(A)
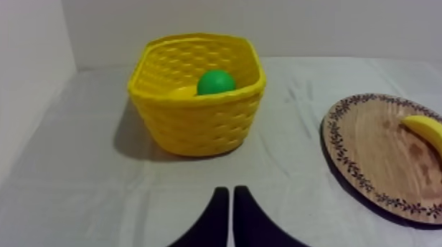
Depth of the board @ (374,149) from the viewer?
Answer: 401mm
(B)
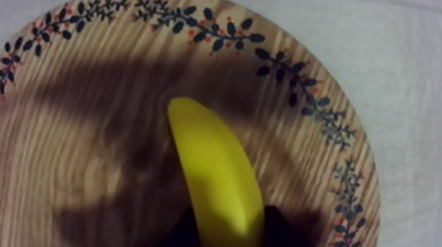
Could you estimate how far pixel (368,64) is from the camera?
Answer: 208mm
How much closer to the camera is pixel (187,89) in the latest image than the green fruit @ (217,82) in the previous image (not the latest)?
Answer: 293mm
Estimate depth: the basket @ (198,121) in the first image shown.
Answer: 357mm
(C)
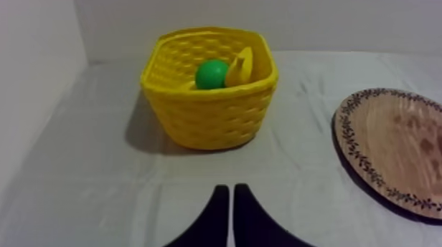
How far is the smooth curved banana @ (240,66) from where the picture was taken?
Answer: 445mm
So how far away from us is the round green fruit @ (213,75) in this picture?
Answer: 470mm
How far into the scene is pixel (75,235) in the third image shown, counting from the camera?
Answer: 301mm
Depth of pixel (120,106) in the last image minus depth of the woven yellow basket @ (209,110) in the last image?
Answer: 177mm
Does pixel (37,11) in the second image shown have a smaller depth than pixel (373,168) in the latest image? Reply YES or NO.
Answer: YES
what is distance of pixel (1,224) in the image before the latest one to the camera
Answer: 168mm
